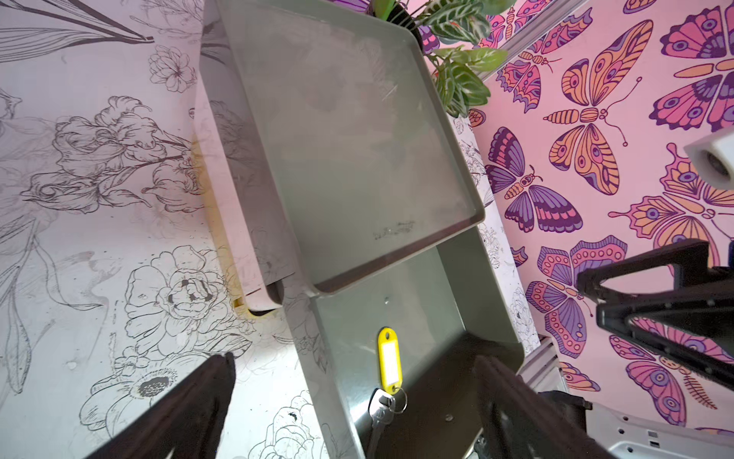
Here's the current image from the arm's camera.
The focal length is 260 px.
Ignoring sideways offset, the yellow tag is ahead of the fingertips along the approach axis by 8 cm.
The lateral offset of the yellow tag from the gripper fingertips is 3 cm to the right.
